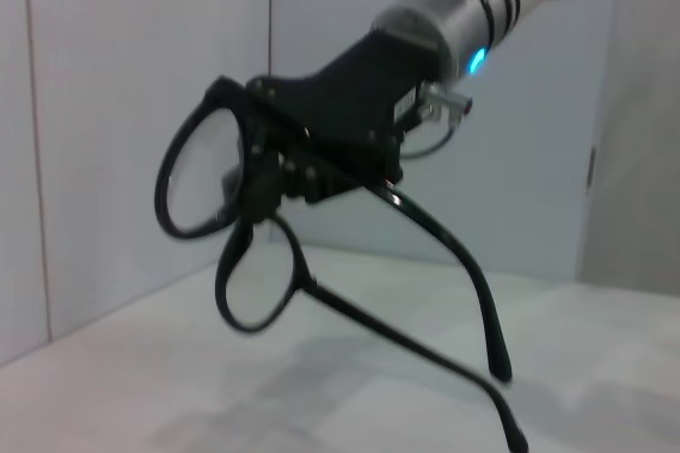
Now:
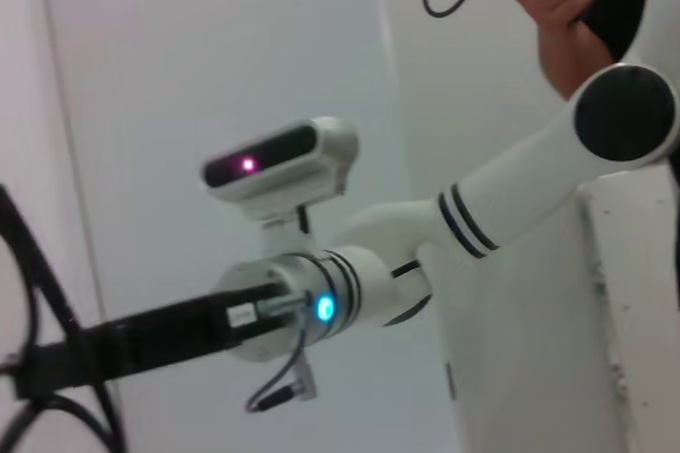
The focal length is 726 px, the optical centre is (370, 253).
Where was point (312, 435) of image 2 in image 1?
[439, 184]
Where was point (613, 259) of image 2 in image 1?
out of view
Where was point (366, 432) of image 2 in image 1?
[491, 195]
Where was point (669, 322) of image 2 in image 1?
out of view
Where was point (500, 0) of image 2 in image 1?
out of view
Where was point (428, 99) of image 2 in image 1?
out of view
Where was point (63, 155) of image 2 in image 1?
out of view
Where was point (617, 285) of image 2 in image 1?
out of view
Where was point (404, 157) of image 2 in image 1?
out of view
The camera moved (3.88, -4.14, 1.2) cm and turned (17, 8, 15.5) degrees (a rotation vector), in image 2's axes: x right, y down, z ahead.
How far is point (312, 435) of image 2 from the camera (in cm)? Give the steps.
Match in image 1: (439, 184)
Lens distortion: small
Corrected for the turn = (439, 184) rotated by (-17, -8, -15.5) degrees = (346, 397)
Disparity in y = 397 - 435 = -38 px
Pixels from centre = 397 - 253 = 144 px
Depth = (focal length · move down - pixels from centre · move ahead) / disparity = (726 · (-4.14) - 144 · 1.2) / (-38) = (-3005.64 - 172.8) / (-38) = -3178.44 / (-38) = 83.6 cm
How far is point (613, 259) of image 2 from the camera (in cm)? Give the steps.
Match in image 1: out of view, so can't triangulate
Depth ≈ 189.9 cm
